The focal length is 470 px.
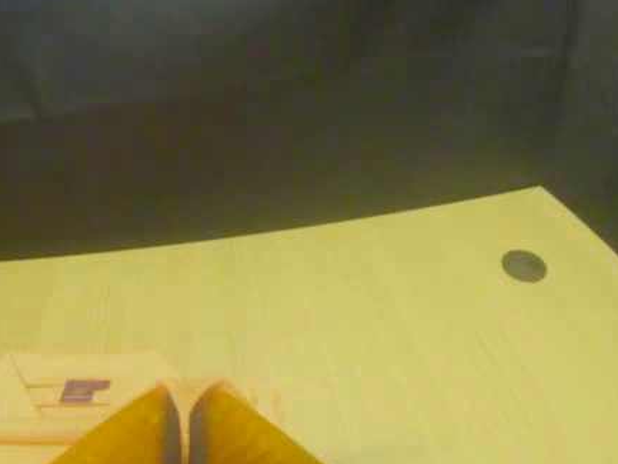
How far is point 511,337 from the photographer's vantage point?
38.9cm

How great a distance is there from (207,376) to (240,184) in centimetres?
24.6

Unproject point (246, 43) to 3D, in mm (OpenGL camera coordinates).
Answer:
(-54, 213, -417)

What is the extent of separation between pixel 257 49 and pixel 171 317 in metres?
0.31

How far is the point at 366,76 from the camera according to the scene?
0.47 m

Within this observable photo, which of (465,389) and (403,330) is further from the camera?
(403,330)

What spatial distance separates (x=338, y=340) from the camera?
1.278 feet

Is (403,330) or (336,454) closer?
(336,454)

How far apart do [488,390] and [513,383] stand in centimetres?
2.6

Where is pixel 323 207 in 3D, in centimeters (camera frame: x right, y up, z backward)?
(1.8, 3.2, -54.3)

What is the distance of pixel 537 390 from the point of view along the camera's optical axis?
1.114 ft

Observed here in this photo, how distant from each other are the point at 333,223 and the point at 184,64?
0.896ft

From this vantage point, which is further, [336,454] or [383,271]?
[383,271]

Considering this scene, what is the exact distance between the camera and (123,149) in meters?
0.44

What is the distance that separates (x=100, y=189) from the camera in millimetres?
461

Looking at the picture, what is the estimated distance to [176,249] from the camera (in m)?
0.48

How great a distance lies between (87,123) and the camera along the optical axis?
0.42m
